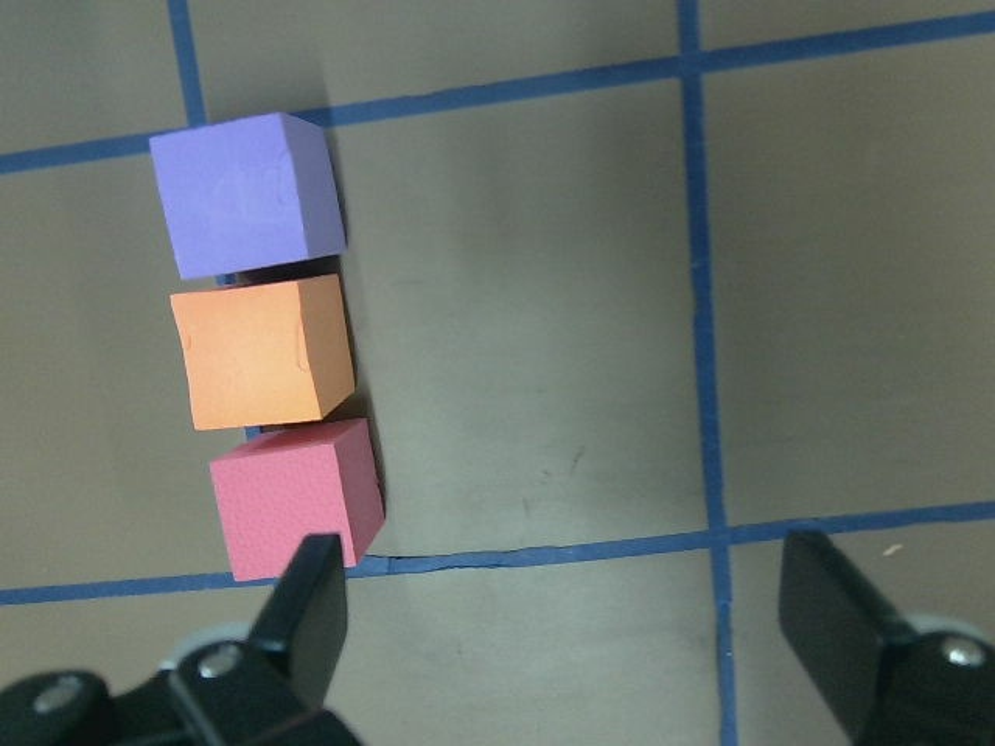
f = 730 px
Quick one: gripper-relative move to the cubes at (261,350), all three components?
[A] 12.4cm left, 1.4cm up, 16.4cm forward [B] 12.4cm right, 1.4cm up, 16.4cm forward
A
